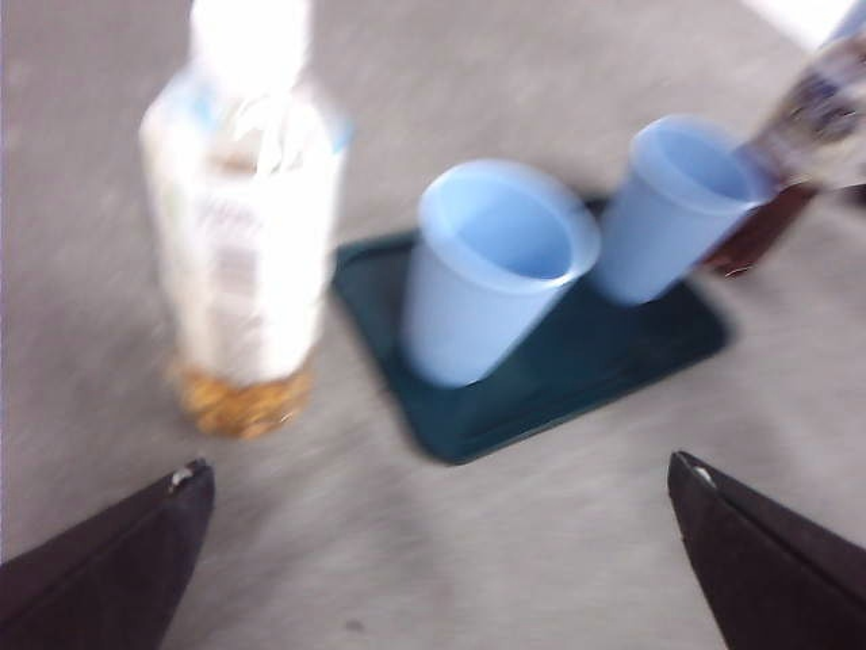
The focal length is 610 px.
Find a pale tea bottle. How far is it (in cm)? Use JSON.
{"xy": [245, 271], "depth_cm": 20.9}
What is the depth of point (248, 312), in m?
0.226
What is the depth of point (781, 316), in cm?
48.4
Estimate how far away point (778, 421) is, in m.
0.414
